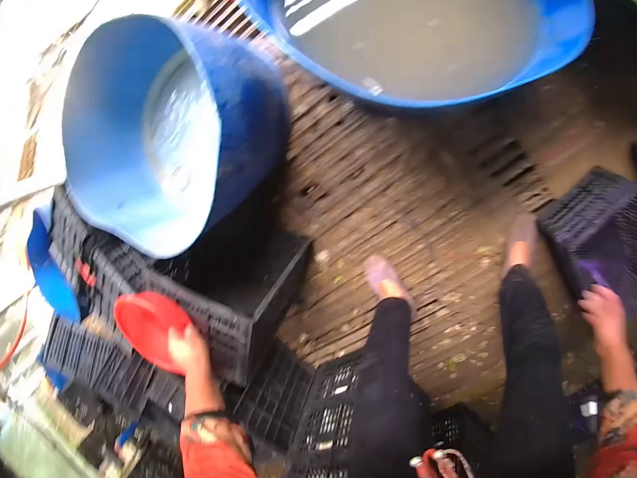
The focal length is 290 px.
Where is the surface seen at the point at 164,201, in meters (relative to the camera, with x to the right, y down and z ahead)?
(-0.502, -0.120, 0.853)

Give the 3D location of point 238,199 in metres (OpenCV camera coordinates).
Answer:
(-0.178, -0.087, 0.629)

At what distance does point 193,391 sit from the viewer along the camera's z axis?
15.21 inches

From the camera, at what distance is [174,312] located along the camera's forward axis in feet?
1.738

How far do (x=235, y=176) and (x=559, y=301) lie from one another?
42.82 inches

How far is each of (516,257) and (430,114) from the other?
0.485 meters

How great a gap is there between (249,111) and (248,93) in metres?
0.040

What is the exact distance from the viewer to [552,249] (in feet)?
2.259

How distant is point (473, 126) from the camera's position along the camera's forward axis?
679 mm

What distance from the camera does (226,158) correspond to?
503 millimetres

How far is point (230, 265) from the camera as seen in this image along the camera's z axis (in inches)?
39.68

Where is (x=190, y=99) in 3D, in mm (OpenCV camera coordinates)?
(-435, -456, 828)

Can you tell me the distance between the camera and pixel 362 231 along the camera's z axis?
90.1 centimetres

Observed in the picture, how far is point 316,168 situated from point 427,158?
323mm

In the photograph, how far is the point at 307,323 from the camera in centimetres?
108.4

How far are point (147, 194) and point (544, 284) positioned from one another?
1.373m

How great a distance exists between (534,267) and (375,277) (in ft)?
1.725

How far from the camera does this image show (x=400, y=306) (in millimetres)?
785

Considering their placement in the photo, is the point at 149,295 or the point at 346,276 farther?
the point at 346,276
